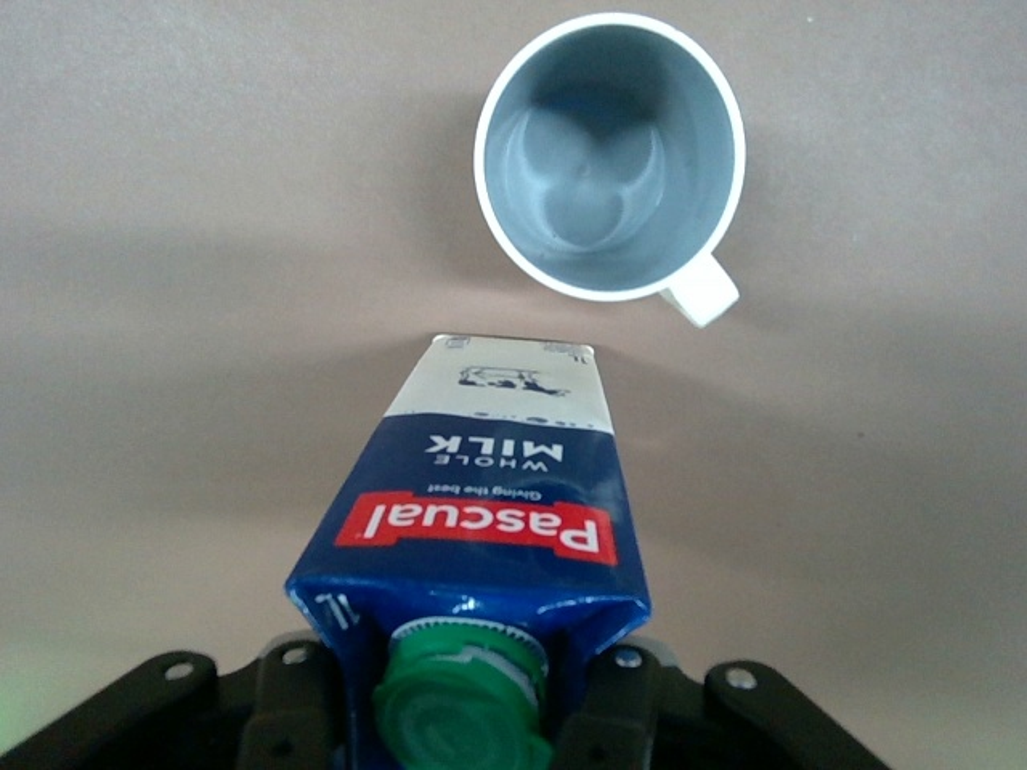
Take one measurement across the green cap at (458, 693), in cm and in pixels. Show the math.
Actual size ≈ 3.2 cm
Edges: (374, 693), (544, 693)
Apparent size = 544 - 374 = 170 px
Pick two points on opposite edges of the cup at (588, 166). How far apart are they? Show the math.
Actual size ≈ 8.1 cm
Edges: (473, 160), (742, 174)
Apparent size = √((742 - 473)² + (174 - 160)²) = 269 px
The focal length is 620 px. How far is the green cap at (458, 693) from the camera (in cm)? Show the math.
Distance = focal length · actual size / apparent size = 620 · 3.2 / 170 = 11.7 cm
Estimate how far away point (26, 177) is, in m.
0.283
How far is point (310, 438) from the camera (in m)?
0.322
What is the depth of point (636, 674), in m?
0.111
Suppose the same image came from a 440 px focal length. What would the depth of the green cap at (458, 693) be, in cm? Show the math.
Distance = focal length · actual size / apparent size = 440 · 3.2 / 170 = 8.3 cm
